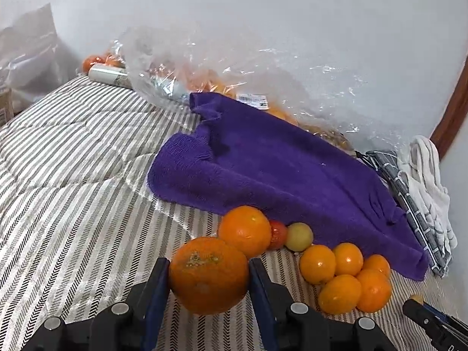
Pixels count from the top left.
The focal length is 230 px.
In this photo, would you say the large orange @ (207,272) is down or up from the purple towel @ (243,156)?
down
Does the large orange @ (207,272) measure under 1.6 cm across? Reply YES or NO.
NO
to bring the large orange @ (207,272) to the purple towel @ (243,156), closer to camera or farther from camera?
farther
